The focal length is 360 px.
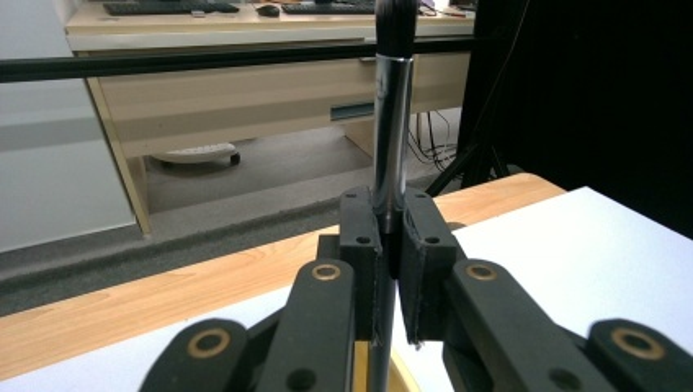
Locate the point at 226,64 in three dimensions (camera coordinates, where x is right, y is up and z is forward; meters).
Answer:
(-0.309, 0.337, 0.905)

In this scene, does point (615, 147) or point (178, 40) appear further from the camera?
point (615, 147)

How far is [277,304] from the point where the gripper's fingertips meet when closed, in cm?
26.6

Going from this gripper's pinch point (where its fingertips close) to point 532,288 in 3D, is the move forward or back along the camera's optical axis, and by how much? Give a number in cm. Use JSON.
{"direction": "forward", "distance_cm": 26.4}

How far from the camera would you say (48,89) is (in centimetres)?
99.3

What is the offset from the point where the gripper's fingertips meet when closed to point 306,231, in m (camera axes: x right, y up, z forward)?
(-0.172, -0.133, 1.306)

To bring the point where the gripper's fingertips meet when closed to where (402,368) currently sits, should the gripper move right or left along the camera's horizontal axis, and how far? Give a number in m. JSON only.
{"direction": "right", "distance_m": 0.019}

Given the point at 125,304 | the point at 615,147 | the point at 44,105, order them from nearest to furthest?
the point at 125,304, the point at 44,105, the point at 615,147

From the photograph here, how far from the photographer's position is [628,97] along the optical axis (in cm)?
112.0

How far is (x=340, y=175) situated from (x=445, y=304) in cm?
173.1

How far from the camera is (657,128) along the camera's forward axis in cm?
106.4

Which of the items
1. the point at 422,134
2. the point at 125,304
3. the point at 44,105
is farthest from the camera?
the point at 422,134

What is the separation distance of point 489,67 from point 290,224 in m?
0.99

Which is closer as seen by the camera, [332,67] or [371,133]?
[332,67]

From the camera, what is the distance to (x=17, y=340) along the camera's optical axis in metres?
0.33

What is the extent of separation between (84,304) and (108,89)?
97.5 centimetres

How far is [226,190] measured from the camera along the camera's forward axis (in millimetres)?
1646

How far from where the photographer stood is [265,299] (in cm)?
35.3

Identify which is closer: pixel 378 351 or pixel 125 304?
pixel 378 351

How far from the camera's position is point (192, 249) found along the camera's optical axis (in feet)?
4.30

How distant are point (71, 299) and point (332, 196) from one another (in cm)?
129.7

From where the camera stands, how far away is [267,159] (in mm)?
1921

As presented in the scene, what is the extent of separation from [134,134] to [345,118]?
0.80 meters

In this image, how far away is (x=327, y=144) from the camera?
211.1 cm

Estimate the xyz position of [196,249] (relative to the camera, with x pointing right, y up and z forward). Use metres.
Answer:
(-0.556, -0.197, 1.311)

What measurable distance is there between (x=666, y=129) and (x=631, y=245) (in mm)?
881

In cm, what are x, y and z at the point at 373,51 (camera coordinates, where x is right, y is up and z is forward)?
(7.9, 43.3, 106.1)
